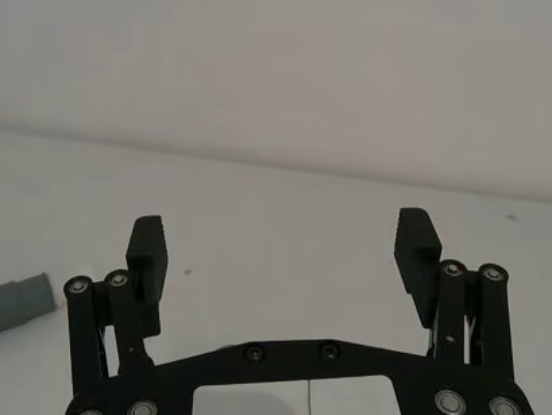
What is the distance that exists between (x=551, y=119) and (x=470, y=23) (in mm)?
125

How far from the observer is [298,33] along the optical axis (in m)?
0.484

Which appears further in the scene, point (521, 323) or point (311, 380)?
point (521, 323)

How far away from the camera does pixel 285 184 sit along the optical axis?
1.723 feet

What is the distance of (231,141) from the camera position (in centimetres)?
58.3

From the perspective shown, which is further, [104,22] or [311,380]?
[104,22]

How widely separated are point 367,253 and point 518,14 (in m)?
0.237

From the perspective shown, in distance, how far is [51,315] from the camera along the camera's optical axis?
0.379 m

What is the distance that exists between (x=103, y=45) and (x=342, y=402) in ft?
1.654

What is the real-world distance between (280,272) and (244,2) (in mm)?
244

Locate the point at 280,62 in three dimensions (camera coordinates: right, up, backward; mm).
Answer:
(4, 140, -509)

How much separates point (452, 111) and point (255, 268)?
245 millimetres

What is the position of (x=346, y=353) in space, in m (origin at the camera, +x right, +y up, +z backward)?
(0.016, -0.033, -0.125)

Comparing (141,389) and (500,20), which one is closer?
(141,389)

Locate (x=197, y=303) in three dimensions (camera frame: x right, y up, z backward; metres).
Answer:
(-0.059, -0.071, -0.399)

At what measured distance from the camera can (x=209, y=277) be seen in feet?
1.385

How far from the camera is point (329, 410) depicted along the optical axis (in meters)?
0.114

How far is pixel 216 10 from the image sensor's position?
0.483m

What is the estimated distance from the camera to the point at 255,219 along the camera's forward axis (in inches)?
18.96

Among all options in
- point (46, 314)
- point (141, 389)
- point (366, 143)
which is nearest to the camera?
point (141, 389)

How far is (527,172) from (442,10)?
19.4 centimetres

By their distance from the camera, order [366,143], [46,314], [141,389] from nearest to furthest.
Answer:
[141,389] → [46,314] → [366,143]

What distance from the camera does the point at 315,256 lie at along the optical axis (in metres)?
0.448
